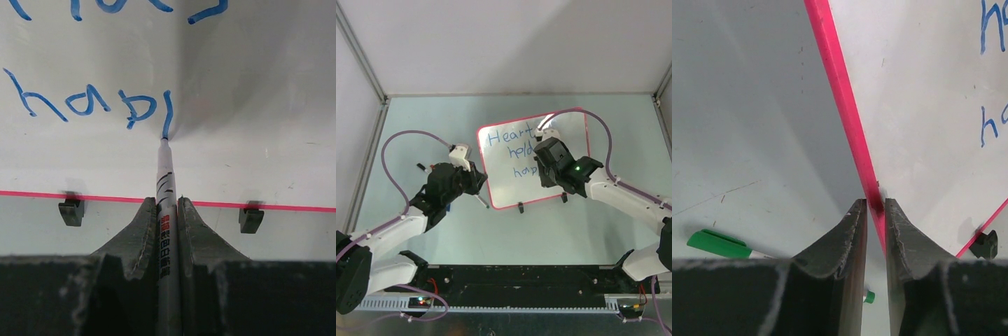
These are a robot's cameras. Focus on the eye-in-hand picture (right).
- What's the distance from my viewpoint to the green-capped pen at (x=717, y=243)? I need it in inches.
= 9.6
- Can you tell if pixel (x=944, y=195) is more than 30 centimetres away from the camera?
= No
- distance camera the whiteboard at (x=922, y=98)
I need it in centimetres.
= 13.7
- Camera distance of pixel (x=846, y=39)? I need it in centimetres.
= 10.3
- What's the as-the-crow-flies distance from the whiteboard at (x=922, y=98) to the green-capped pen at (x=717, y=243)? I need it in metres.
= 0.191
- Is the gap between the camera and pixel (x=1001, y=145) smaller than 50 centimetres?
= Yes
